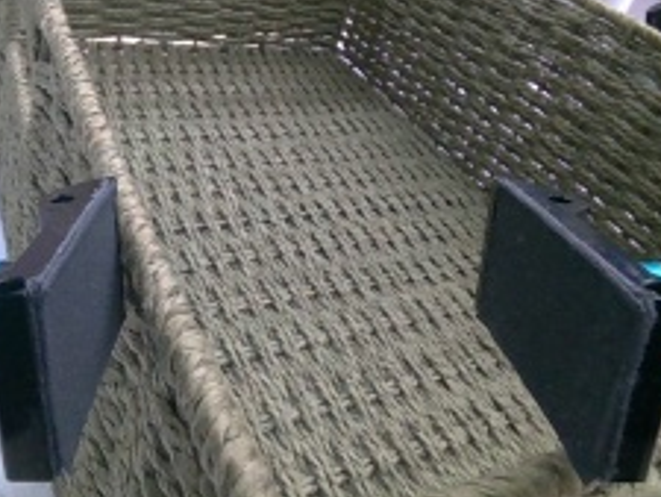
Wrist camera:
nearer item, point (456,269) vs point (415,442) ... point (415,442)
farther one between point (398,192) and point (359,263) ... point (398,192)
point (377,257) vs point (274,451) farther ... point (377,257)
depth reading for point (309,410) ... 22.3 cm
